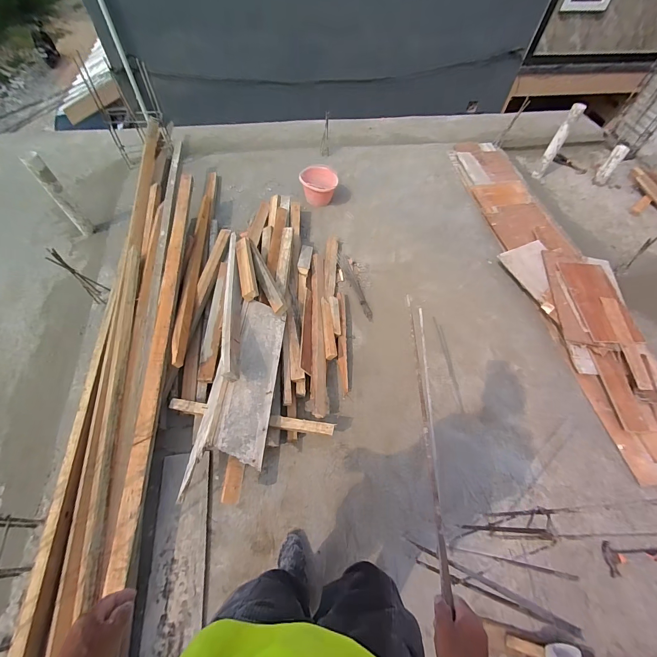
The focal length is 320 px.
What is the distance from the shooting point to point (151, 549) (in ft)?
3.661

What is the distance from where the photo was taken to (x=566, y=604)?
108.6cm

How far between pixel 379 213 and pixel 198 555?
204.2 cm

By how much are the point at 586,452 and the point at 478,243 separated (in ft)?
4.295

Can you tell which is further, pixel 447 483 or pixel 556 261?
pixel 556 261

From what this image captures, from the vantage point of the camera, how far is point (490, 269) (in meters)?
1.963

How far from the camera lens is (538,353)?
1.629 metres

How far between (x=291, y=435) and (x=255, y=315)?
52.9 centimetres

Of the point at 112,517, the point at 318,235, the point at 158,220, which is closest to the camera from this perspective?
the point at 112,517

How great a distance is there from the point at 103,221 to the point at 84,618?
7.089 ft

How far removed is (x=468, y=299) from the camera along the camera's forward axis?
1819 millimetres

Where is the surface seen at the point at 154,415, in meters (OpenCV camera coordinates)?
(-0.661, 0.332, 1.207)

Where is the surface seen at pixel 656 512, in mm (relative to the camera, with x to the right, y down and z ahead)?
(1269, 714, 1231)

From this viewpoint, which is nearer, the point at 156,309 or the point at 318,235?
the point at 156,309

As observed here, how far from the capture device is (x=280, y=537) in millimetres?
1151

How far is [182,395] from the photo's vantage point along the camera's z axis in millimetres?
1391

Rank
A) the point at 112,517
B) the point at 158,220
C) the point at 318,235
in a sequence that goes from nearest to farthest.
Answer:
the point at 112,517 → the point at 158,220 → the point at 318,235

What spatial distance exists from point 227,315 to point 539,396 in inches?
56.45

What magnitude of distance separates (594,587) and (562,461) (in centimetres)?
41.2

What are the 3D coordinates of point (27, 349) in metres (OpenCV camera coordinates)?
(-1.491, 0.103, 1.574)

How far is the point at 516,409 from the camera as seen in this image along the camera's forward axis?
1.445 meters

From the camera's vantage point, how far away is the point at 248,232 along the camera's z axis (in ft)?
6.168

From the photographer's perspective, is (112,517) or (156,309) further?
(156,309)
